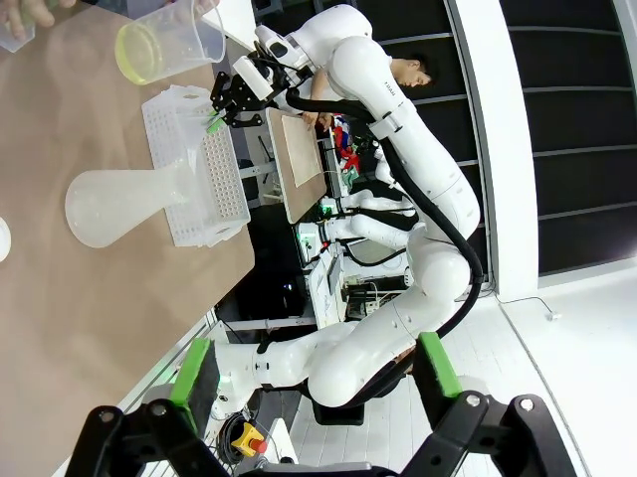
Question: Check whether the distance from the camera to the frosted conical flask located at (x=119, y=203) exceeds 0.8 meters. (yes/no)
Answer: no

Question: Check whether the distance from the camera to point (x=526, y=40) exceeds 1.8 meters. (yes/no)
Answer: yes

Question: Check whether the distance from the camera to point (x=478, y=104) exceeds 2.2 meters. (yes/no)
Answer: yes

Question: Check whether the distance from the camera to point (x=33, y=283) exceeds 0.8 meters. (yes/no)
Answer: no

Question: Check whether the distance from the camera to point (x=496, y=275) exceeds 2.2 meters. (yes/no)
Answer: yes

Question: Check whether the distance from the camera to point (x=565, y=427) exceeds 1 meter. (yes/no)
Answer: yes

